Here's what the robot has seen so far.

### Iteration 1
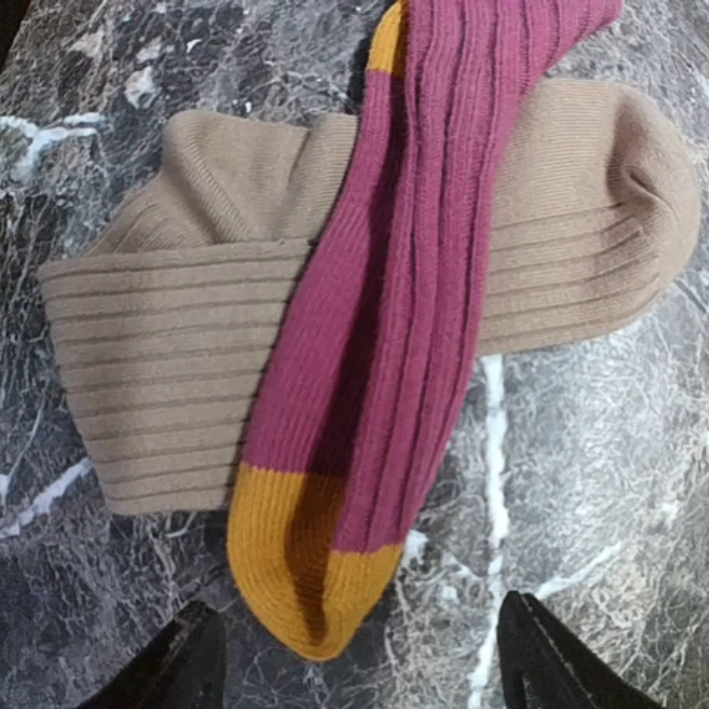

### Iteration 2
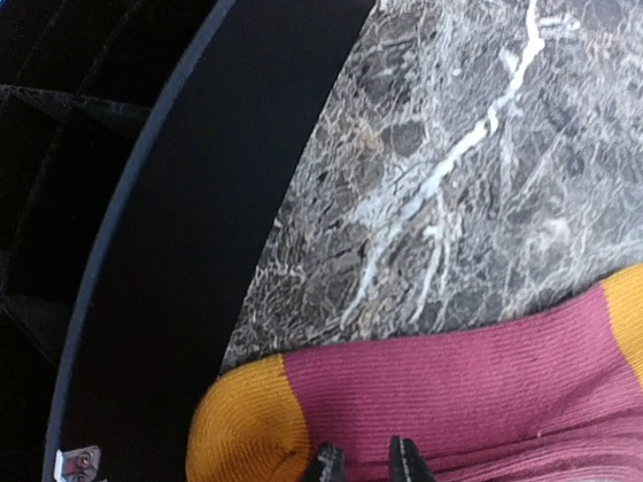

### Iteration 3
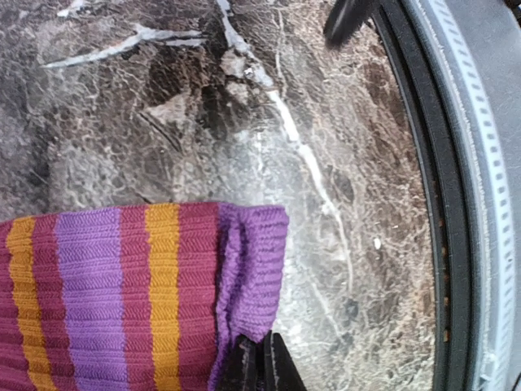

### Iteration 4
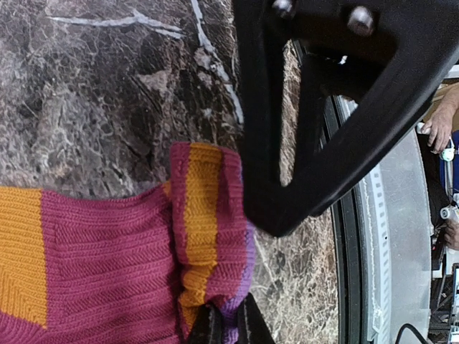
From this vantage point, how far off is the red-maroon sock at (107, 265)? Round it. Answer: Close to 8 centimeters.
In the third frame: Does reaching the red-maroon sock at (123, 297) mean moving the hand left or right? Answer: That's left.
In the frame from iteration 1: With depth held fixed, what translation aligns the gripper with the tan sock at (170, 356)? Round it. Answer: Move 5 centimeters to the left and 4 centimeters up to align with the tan sock at (170, 356).
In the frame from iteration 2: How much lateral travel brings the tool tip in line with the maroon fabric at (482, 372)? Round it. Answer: Should be 4 centimeters to the right.
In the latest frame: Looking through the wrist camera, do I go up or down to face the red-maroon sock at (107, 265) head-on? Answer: Up, in its own frame.
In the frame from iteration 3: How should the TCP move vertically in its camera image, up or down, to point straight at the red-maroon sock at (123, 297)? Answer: Up, toward the red-maroon sock at (123, 297).
